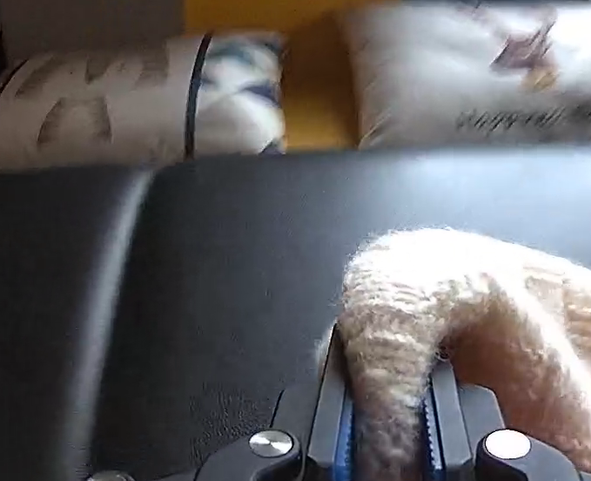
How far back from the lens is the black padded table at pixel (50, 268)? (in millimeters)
About 380 millimetres.
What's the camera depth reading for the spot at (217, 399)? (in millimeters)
I'd say 299 millimetres.
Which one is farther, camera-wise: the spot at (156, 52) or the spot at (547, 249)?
The spot at (156, 52) is further away.
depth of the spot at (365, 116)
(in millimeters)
Close to 742 millimetres.
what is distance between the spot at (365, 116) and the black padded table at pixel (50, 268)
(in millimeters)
Somewhere around 502 millimetres.
